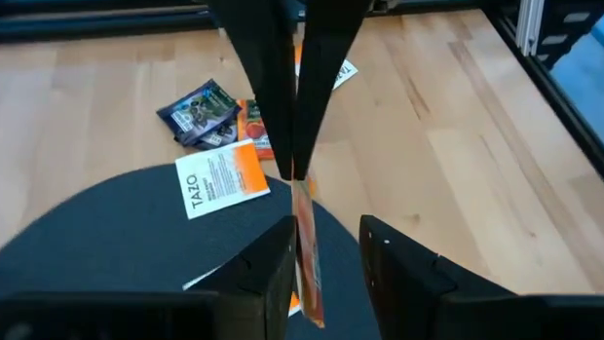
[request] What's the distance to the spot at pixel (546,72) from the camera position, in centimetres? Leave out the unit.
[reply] 43.5
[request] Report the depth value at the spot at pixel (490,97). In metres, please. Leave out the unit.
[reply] 0.411
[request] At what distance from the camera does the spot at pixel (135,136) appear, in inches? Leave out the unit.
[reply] 13.5
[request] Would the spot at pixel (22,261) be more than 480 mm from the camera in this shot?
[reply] No
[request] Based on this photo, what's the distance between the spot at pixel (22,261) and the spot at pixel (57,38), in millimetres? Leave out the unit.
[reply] 285
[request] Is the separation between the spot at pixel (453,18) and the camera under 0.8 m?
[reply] Yes
